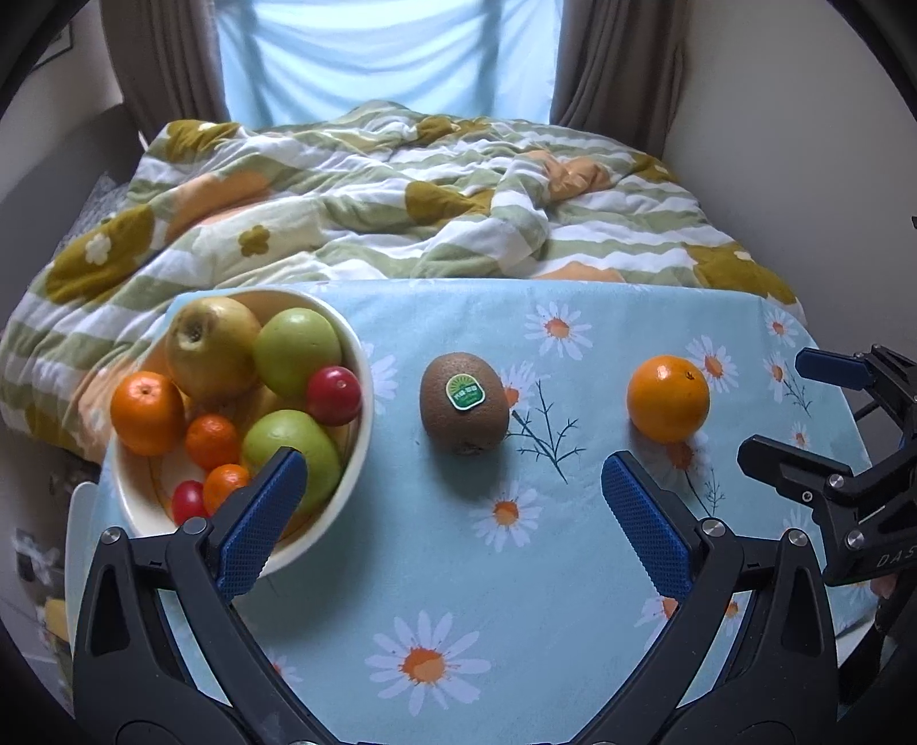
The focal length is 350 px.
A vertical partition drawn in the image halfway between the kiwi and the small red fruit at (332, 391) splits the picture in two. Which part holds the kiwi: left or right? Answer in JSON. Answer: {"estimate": "right"}
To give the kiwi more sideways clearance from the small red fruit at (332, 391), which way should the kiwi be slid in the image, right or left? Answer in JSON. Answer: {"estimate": "right"}
